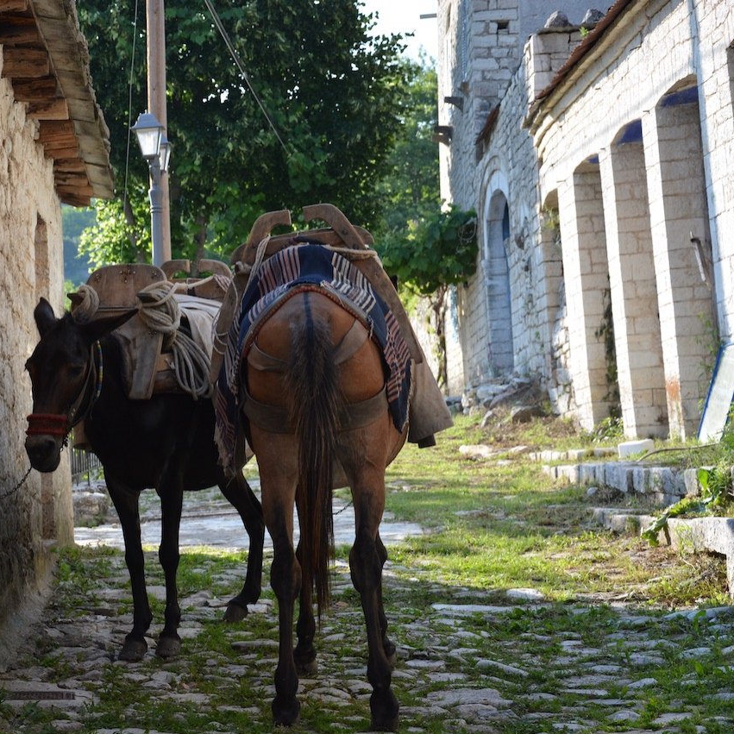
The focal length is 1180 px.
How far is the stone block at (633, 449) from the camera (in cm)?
1103.9
